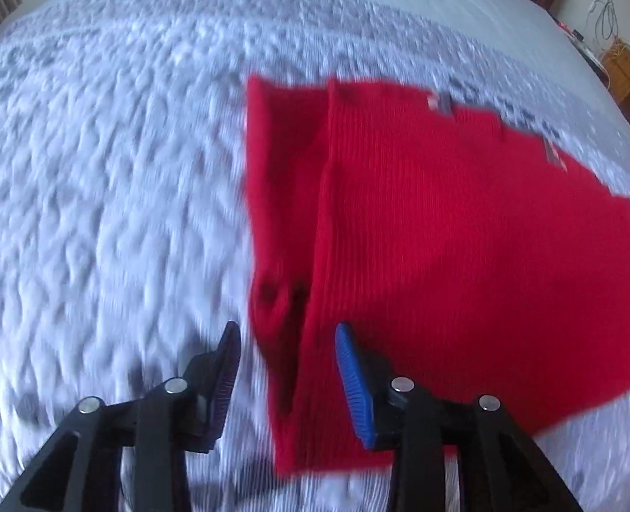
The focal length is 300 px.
### The surface at (204, 149) to the surface at (383, 234), how far?
123 mm

### Of the surface at (218, 134) and the surface at (376, 339), which one is farther from the camera?
the surface at (218, 134)

### Between the surface at (462, 306) and the surface at (214, 108), which is further from where the shot was taken?
the surface at (214, 108)

### If I'm looking through this camera, how far away is the surface at (512, 259)?
172 mm

### dist the surface at (376, 339) to the surface at (462, 306)?
56 mm

### Depth estimate for the surface at (383, 234), please.
158 mm

